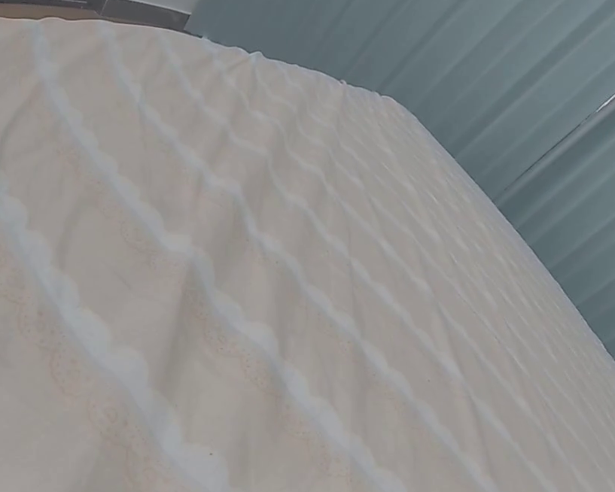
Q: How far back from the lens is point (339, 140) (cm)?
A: About 57.6 centimeters.
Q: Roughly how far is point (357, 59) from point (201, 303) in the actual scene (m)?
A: Roughly 1.582 meters in a straight line.
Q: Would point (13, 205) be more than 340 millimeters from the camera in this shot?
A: No.
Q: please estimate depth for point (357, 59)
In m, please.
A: That's 1.566 meters.
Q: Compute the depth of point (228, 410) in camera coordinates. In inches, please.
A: Roughly 6.9 inches from the viewpoint.
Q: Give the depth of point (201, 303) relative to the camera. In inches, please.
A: The camera is 8.5 inches from point (201, 303).
